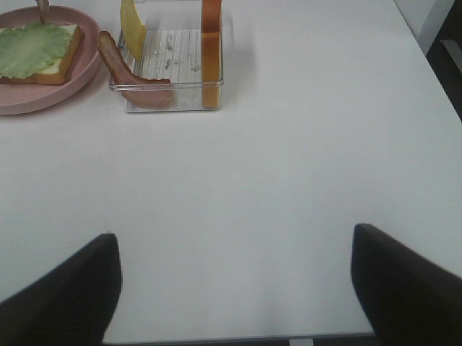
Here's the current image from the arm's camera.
The estimated depth of the plate at 43,101 from the camera is forty-four centimetres.
Compared with the jaws, the plate at 43,101 is off to the left.
